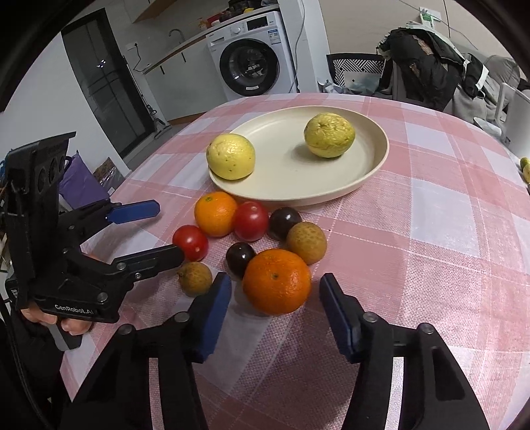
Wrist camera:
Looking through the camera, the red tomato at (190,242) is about 0.137 m away.
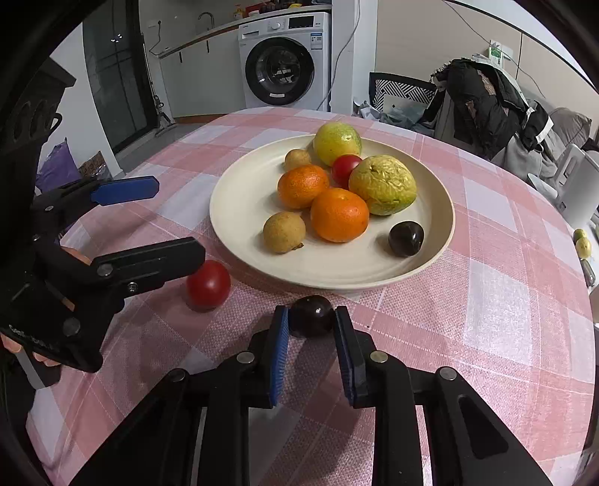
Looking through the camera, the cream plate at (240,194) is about 0.175 m away.
